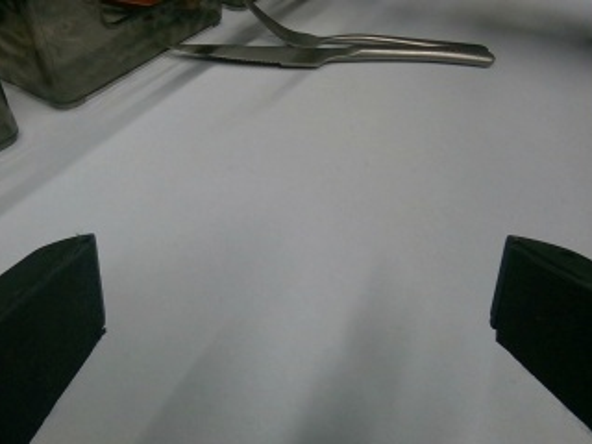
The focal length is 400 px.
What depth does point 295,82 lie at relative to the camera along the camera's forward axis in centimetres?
25.1

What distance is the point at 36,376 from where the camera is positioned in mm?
58

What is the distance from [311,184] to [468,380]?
103 mm

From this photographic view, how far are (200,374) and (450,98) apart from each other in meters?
0.230

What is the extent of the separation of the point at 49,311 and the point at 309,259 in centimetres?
11.4

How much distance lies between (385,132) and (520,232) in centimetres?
8.5

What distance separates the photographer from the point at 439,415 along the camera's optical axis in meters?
0.134

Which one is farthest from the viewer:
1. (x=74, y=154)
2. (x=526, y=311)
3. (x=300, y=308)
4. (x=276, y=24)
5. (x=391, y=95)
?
(x=276, y=24)

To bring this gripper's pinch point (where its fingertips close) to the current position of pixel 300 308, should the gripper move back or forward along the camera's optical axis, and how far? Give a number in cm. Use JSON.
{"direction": "forward", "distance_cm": 3.6}

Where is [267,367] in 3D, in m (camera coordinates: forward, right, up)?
(0.133, -0.010, -0.048)

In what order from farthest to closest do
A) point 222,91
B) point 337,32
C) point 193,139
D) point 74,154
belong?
point 337,32 > point 222,91 > point 193,139 > point 74,154

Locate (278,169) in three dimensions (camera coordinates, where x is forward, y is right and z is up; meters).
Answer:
(0.197, -0.009, 0.026)

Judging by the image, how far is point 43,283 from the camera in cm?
5.9

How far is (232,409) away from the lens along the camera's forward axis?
12.3cm

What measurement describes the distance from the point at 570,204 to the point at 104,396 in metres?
0.230

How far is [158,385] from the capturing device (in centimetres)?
12.3

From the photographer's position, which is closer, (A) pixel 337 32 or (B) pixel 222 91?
(B) pixel 222 91

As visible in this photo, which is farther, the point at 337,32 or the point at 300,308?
the point at 337,32

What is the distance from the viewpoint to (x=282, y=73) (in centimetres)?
25.6

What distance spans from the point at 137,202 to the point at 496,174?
0.602 ft

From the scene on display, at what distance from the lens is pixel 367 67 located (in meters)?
0.278

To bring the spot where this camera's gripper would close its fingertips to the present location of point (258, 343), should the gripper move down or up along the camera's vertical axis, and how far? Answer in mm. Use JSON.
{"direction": "down", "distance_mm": 34}

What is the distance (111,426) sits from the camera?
11.3cm

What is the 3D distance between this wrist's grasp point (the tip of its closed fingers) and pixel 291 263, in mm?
49

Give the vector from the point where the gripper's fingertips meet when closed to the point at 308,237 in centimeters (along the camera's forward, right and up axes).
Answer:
(5.8, 0.5, 0.1)

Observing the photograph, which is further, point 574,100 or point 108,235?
point 574,100

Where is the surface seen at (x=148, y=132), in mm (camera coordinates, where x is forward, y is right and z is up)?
(199, -75, 46)
